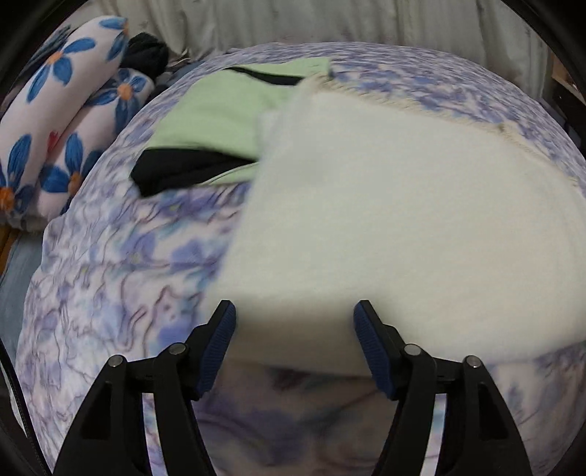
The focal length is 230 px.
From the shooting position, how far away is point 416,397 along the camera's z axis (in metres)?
0.049

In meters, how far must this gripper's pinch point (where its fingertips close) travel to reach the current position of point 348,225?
0.065

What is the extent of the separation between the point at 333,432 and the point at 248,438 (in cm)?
5.2

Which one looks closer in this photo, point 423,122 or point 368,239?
point 368,239

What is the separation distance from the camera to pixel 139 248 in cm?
19.5

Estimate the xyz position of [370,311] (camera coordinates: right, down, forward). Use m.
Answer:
(0.038, 0.030, 0.101)

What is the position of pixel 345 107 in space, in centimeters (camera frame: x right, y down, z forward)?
(5.9, -15.4, 20.8)

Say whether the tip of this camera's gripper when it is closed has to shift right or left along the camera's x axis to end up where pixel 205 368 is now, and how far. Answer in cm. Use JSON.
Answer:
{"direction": "left", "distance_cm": 3.2}

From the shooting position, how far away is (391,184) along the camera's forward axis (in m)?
0.160

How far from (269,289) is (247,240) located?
0.115ft

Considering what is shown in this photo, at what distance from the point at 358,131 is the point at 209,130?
17.1 cm

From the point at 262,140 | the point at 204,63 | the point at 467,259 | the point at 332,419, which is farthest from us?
the point at 204,63

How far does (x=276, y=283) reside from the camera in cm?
13.4

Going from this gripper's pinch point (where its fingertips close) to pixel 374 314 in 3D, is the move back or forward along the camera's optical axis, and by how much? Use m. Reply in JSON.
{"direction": "back", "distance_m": 0.033}

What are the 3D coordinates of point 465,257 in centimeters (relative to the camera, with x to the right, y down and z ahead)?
(12.7, 0.6, 13.0)

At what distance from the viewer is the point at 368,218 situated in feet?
0.486

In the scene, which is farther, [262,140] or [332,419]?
[262,140]

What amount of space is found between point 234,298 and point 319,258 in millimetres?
57

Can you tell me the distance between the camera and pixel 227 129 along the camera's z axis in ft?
0.767

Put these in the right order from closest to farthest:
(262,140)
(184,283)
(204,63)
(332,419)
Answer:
(332,419) → (184,283) → (262,140) → (204,63)

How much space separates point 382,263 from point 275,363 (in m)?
0.091

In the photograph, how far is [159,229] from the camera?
0.206 m

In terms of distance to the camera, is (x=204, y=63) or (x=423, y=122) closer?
(x=423, y=122)

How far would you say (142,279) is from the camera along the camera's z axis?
17.3 cm

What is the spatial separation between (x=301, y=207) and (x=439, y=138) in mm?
189

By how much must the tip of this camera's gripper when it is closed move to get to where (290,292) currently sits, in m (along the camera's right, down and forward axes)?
(0.000, -0.009, 0.001)

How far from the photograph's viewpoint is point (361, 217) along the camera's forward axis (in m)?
0.149
